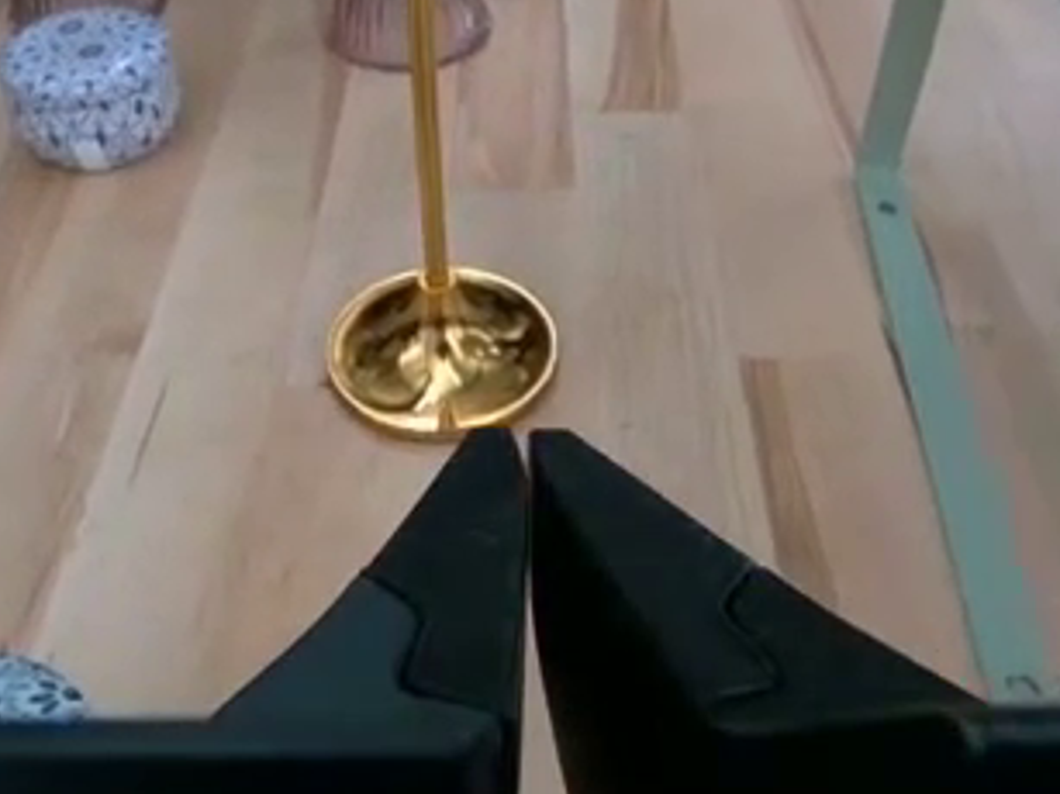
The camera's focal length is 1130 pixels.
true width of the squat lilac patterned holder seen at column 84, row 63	0.058 m
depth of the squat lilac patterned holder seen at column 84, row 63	0.390 m
